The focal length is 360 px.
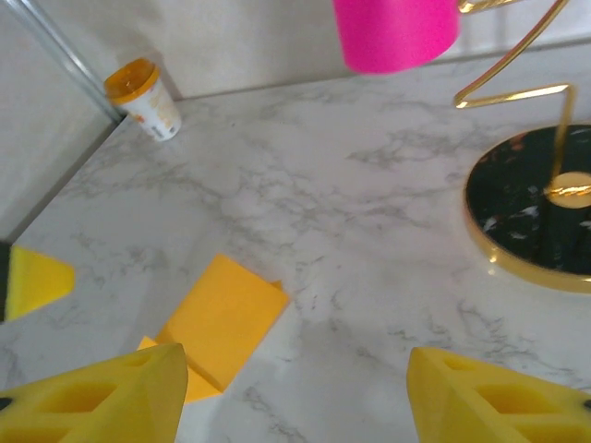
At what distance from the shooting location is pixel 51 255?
0.54 meters

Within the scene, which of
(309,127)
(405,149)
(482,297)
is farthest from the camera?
(309,127)

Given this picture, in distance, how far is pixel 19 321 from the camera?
1.538 feet

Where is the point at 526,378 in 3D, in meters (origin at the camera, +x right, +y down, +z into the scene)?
(0.046, 0.031, 0.071)

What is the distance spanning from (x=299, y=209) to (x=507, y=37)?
1.060 ft

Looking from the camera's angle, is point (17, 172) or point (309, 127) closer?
point (309, 127)

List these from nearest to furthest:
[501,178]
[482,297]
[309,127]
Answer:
[482,297], [501,178], [309,127]

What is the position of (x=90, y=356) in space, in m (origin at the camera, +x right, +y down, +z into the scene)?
(-0.218, 0.141, 0.383)

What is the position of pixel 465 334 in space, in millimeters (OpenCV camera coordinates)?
(123, 79, 259)

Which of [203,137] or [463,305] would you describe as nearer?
[463,305]

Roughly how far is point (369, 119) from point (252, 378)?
1.070 ft

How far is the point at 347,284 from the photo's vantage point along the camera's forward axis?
0.32 metres

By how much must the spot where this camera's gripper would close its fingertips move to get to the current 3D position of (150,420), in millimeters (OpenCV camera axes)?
(-30, 4, -20)

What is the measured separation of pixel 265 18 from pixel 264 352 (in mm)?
447

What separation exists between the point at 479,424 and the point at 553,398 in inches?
0.68

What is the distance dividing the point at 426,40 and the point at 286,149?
26.4 cm

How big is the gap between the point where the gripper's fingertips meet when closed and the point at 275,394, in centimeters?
21.6

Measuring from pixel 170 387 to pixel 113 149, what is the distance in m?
0.71

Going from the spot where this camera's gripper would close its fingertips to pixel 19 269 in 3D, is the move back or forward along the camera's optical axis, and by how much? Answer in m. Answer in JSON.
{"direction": "forward", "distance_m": 0.074}

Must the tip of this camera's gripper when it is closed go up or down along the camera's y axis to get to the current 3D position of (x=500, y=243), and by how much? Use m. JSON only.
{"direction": "up", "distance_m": 0.022}

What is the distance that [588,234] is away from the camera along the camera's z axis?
0.25m

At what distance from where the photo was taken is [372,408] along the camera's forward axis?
0.830 ft

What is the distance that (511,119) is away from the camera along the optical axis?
14.43 inches

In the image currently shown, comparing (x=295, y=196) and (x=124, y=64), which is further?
(x=124, y=64)

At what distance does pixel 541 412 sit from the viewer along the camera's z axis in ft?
0.21

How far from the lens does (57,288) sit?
7.38 inches

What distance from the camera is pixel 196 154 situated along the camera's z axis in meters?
0.56
